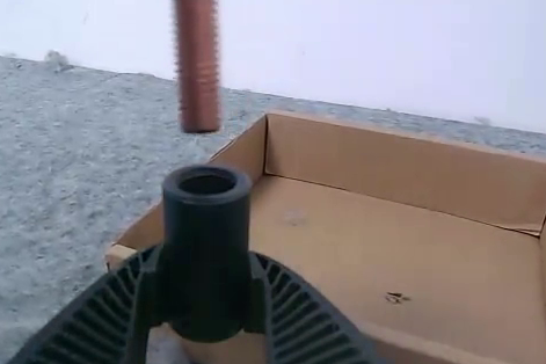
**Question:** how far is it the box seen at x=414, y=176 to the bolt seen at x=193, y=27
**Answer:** The distance is about 23.9 cm.

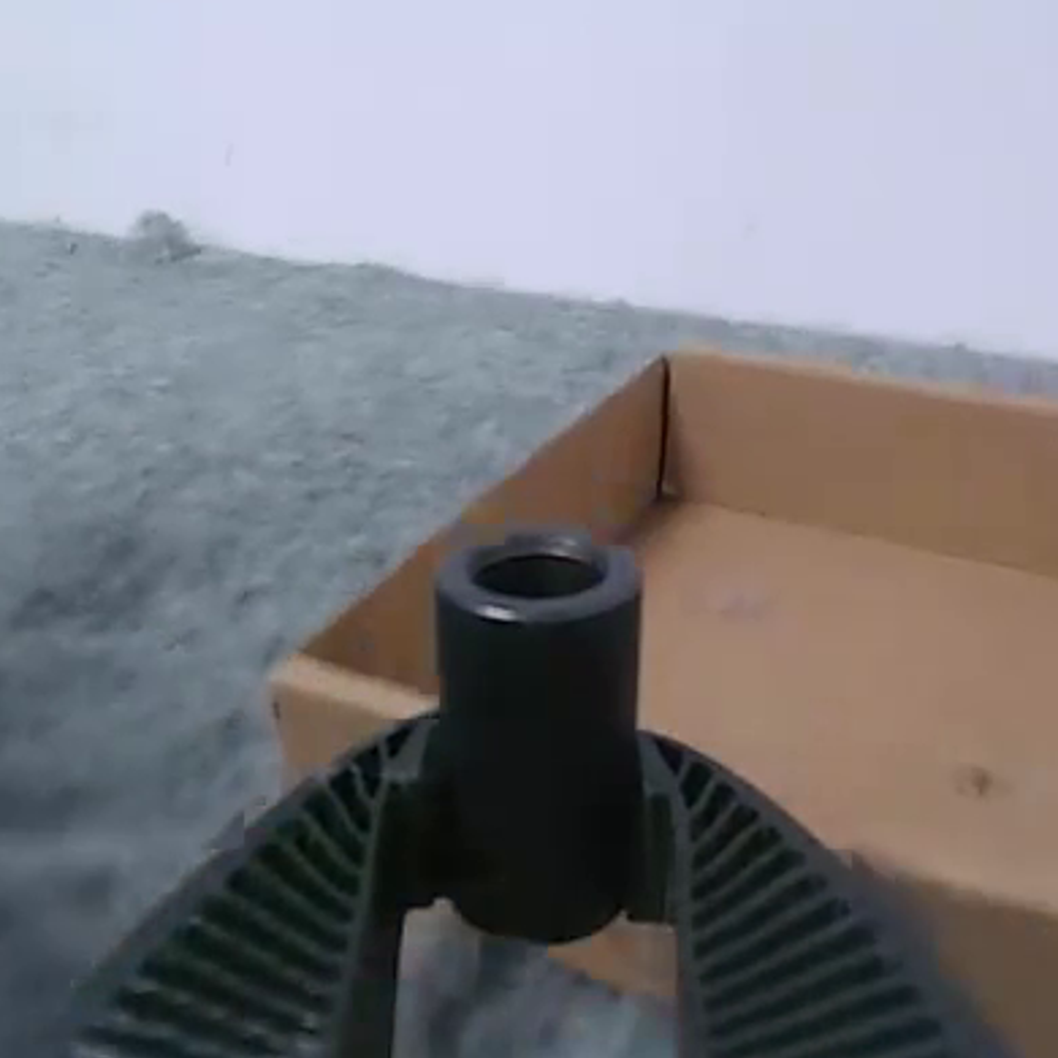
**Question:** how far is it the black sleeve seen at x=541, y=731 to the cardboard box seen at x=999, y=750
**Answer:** The distance is about 16.7 cm.

